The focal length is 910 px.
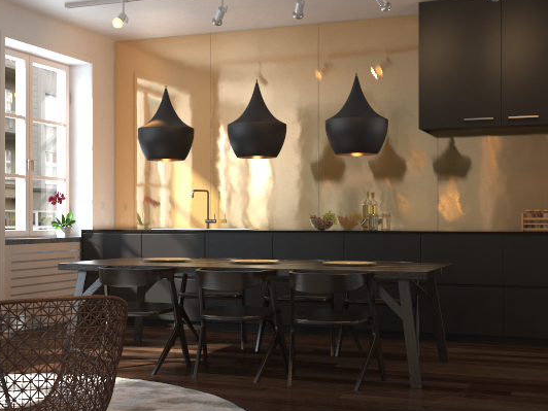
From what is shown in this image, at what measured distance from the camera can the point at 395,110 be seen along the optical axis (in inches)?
325

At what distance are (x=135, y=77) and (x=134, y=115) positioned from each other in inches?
15.1

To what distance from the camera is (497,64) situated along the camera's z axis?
24.7ft

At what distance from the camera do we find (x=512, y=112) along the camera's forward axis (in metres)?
7.48

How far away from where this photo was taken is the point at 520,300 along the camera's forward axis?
722 centimetres

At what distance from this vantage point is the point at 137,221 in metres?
9.07

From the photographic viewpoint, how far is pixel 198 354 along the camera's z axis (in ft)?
18.7

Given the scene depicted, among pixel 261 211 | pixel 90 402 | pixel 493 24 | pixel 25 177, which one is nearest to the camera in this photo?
pixel 90 402

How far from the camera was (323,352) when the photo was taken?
676 cm

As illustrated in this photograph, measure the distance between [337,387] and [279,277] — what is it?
2539 millimetres

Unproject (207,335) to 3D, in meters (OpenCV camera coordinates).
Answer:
(-0.56, 1.10, 7.67)

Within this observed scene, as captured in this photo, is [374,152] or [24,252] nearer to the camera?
[374,152]

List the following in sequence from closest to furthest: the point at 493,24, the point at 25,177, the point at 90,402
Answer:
the point at 90,402, the point at 493,24, the point at 25,177

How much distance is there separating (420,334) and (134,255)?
8.69ft

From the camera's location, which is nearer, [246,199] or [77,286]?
[77,286]

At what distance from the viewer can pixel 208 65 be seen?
884 centimetres

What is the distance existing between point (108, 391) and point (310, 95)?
5564 millimetres

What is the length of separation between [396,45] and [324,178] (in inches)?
52.6

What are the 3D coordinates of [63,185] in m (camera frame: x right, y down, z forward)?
(-4.14, -0.39, 17.64)

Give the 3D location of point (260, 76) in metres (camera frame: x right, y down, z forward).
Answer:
(-0.14, -1.22, 8.67)

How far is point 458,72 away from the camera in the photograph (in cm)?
762

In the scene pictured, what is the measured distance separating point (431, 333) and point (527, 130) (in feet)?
6.29
